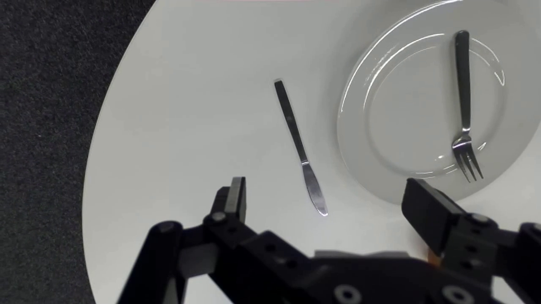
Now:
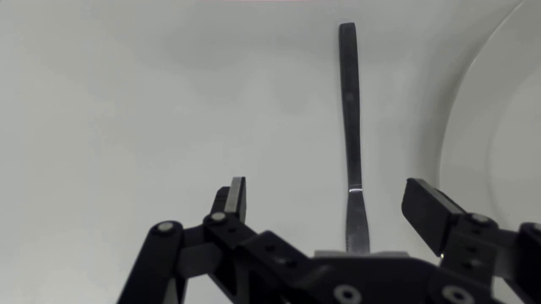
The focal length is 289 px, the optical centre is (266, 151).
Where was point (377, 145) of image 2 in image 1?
[310, 138]
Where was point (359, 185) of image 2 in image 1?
[306, 160]
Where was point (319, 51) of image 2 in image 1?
[267, 99]
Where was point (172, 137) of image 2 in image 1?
[203, 160]
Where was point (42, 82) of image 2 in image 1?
[131, 150]
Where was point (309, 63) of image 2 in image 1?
[263, 106]
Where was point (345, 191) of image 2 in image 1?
[300, 164]
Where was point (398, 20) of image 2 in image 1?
[304, 73]
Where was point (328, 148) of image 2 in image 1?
[285, 146]
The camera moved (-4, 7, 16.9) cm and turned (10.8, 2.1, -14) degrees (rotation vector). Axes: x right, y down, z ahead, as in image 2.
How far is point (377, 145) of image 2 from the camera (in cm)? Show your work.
Match in image 1: (310, 138)
Lens distortion: small
Without the rotation = (310, 138) rotated by (-10.8, -2.1, 14) degrees = (295, 202)
Parallax in x = 295 - 377 = -82 px
Pixels from centre = 295 - 266 = 29 px
Depth = (focal length × move right - pixels from centre × move ahead) / parallax = (289 × (-4) - 29 × 16.9) / (-82) = (-1156 - 490.1) / (-82) = -1646.1 / (-82) = 20.1 cm
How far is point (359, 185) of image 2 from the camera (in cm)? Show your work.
Match in image 1: (306, 160)
Lens distortion: small
Without the rotation = (306, 160) rotated by (-10.8, -2.1, 14) degrees = (286, 223)
Parallax in x = 286 - 359 = -73 px
Pixels from centre = 286 - 266 = 20 px
Depth = (focal length × move right - pixels from centre × move ahead) / parallax = (289 × (-4) - 20 × 16.9) / (-73) = (-1156 - 338) / (-73) = -1494 / (-73) = 20.5 cm
